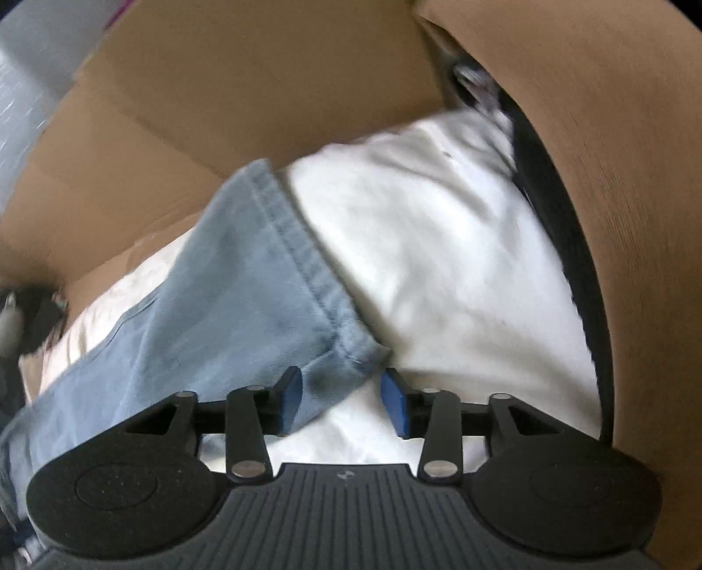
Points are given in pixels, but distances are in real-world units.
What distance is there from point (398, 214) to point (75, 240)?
0.486m

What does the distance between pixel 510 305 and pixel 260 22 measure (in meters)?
0.218

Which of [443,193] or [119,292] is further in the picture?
[119,292]

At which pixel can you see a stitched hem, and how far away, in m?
(303,258), 0.185 m

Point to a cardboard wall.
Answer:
(636, 219)

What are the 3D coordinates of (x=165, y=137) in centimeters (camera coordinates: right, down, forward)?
(-15.7, -13.8, 22.8)

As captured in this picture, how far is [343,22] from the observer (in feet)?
0.489

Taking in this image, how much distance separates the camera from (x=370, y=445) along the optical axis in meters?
0.149

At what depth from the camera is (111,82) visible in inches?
6.27

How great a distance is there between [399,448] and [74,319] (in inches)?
22.98

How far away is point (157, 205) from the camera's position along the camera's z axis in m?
0.315

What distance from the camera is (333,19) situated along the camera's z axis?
5.76 inches

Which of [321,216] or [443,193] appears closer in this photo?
[443,193]

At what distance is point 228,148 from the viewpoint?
0.820 ft

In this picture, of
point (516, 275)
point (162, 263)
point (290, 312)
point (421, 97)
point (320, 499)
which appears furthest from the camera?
point (162, 263)

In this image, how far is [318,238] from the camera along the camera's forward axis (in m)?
0.206

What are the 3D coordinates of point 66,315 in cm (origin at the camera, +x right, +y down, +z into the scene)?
(-55.3, 3.7, 46.8)

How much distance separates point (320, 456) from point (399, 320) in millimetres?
82

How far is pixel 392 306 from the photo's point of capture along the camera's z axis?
17.0 centimetres
